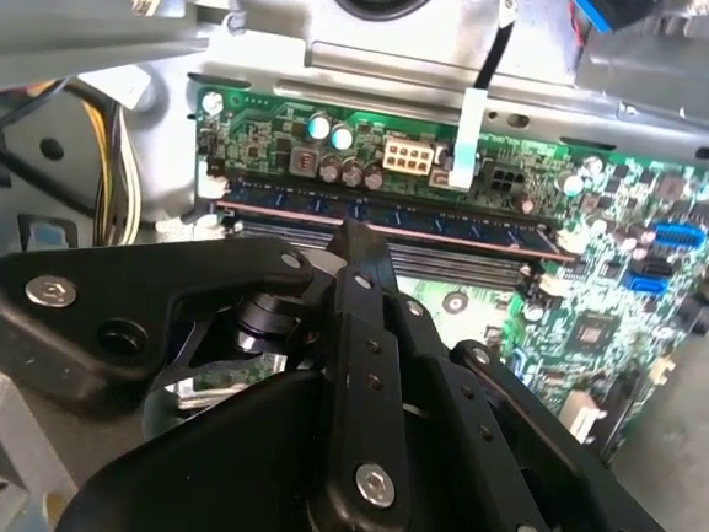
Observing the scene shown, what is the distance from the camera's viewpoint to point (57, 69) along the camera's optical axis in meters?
0.088

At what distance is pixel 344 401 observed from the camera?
7.4 cm

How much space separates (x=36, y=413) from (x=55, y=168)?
183mm

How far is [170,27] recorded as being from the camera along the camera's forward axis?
15.2 centimetres

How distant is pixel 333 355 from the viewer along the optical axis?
0.287ft

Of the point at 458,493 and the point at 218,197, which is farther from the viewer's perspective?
the point at 218,197

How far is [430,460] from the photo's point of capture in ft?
0.263

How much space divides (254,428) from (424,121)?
0.508 ft

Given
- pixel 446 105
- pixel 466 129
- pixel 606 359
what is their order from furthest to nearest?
pixel 606 359
pixel 446 105
pixel 466 129

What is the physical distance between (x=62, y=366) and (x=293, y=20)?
6.62 inches

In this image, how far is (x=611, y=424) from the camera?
26.7 cm

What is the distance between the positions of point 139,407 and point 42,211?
0.191m

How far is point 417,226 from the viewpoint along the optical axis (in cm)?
18.3

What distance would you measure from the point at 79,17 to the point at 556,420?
131 mm

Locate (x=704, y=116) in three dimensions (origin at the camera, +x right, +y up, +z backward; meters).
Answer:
(0.093, 0.040, -0.129)

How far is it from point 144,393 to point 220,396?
0.572 ft

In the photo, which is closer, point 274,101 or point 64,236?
point 274,101

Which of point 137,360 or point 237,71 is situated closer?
point 137,360

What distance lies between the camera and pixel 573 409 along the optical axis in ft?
0.832

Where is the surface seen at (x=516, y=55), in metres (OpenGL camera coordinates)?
(0.066, 0.085, -0.197)

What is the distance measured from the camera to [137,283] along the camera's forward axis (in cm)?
7.9

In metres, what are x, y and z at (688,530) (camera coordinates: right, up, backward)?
(0.157, -0.125, -0.232)

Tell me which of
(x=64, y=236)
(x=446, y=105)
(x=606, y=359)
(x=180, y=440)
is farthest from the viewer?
(x=606, y=359)
